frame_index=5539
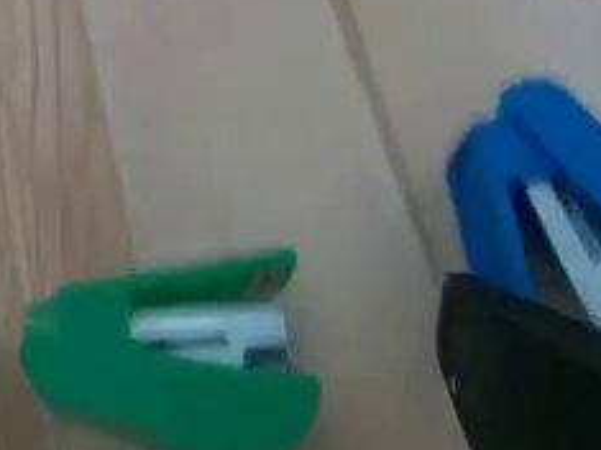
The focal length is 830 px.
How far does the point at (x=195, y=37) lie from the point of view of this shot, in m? 0.144
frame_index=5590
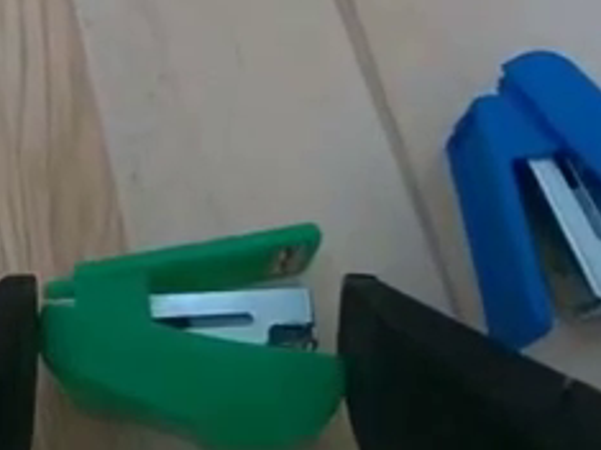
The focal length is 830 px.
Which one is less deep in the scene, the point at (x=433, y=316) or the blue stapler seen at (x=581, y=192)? point at (x=433, y=316)
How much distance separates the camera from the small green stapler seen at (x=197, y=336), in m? 0.101
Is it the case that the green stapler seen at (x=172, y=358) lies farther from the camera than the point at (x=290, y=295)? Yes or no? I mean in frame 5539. No
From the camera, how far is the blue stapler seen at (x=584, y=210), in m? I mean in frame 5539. 0.125
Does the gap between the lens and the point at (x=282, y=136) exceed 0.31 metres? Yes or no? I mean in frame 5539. No
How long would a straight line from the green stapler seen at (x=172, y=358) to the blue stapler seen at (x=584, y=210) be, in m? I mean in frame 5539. 0.061
